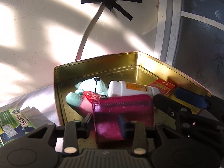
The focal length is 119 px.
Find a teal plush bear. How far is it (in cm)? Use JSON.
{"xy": [90, 88], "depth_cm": 23.2}
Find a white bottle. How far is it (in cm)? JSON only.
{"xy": [131, 88], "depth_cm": 21.9}
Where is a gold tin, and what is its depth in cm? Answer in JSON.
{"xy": [139, 61], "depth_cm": 42.3}
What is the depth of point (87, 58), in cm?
35.0
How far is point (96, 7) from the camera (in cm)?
29.8
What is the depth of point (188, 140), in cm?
5.8
